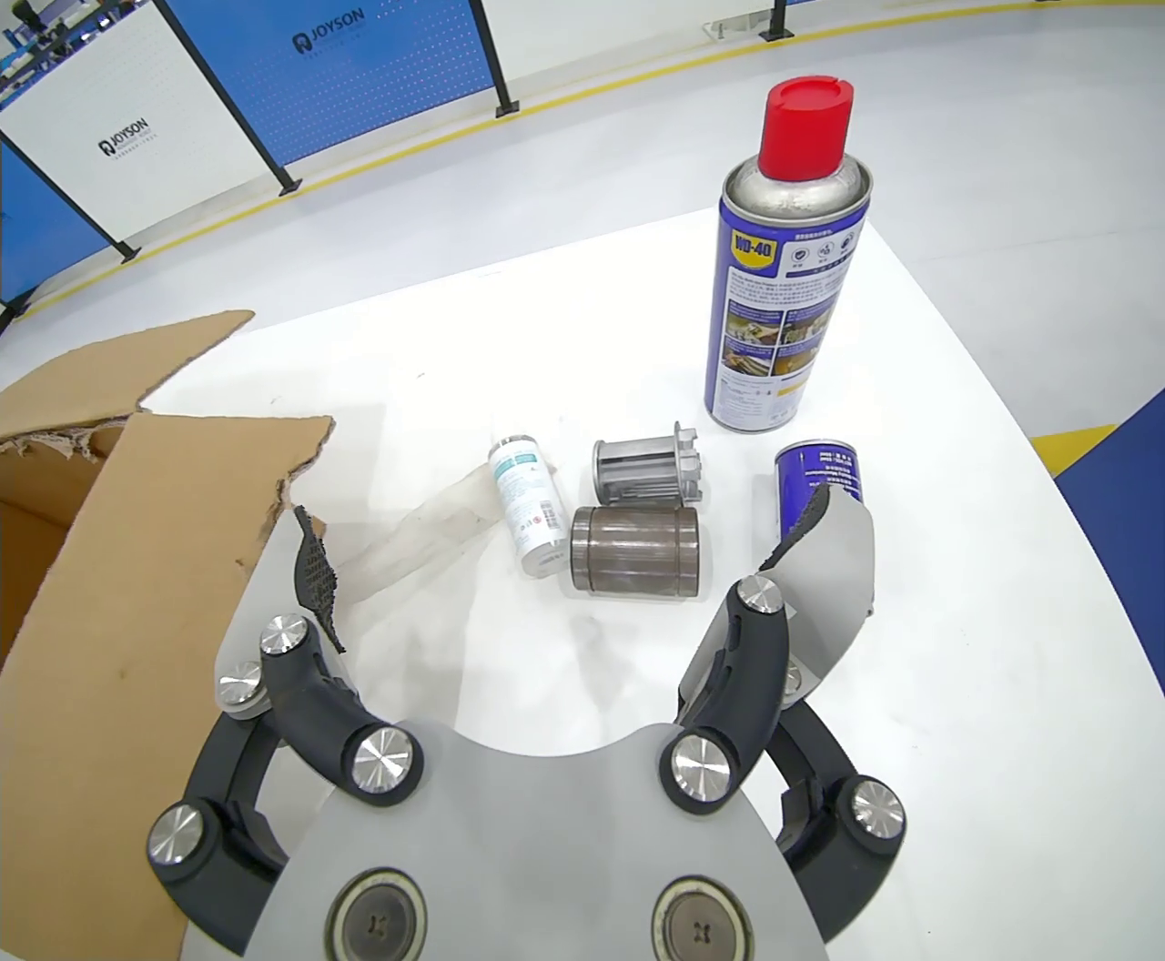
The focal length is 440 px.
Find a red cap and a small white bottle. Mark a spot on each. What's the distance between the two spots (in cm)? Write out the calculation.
Red cap: at (806, 111), depth ≈ 15.6 cm
Small white bottle: at (535, 519), depth ≈ 28.2 cm
Gap across the image ≈ 20.4 cm
Depth gap = 28.2 - 15.6 = 12.6 cm
Distance = √(gap across the image² + depth gap²) = √(20.4² + 12.6²) = 24.0 cm
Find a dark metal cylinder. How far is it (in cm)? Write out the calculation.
Pixel: (621, 549)
Edge pixels: (571, 551), (698, 551)
Apparent size = 698 - 571 = 127 px
Actual size ≈ 7.1 cm
Depth = focal length × actual size / apparent size = 440 × 7.1 / 127 = 24.6 cm
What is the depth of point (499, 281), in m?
0.47
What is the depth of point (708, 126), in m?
1.75
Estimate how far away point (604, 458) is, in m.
0.28
